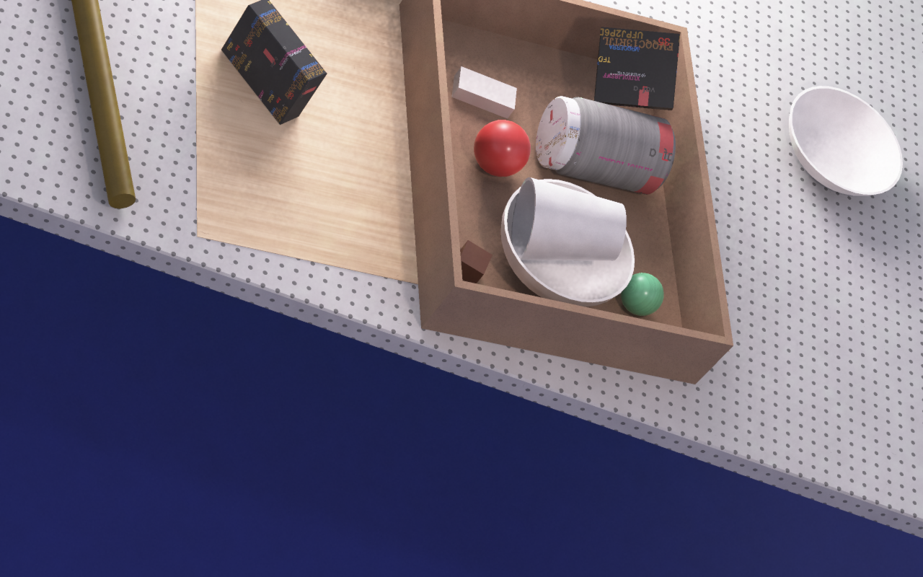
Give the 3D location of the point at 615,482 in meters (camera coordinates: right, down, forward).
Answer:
(0.194, 0.244, 3.310)

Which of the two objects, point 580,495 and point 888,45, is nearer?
point 888,45

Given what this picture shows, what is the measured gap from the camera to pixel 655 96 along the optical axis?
2664 mm

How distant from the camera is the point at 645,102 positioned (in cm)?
266.5

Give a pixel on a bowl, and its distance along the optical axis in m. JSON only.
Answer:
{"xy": [844, 142], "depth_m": 2.901}

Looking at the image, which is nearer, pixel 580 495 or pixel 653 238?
pixel 653 238

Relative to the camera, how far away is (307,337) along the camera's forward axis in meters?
3.219

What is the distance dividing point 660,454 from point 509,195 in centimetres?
82.1

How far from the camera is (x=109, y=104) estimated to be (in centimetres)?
244.1

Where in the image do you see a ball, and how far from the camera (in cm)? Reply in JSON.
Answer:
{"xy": [502, 148], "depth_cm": 259.7}

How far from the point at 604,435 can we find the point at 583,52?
0.710 m

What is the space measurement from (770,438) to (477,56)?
1.629 ft

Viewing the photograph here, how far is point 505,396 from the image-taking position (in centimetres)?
330.7

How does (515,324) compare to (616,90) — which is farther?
(616,90)

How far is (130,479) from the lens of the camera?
9.825ft

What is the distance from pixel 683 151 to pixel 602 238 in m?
0.220

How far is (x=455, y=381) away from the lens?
10.776 feet

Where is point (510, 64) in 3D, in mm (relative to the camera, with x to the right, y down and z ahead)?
(51, -233, 2736)

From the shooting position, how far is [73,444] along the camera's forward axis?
2.987 m
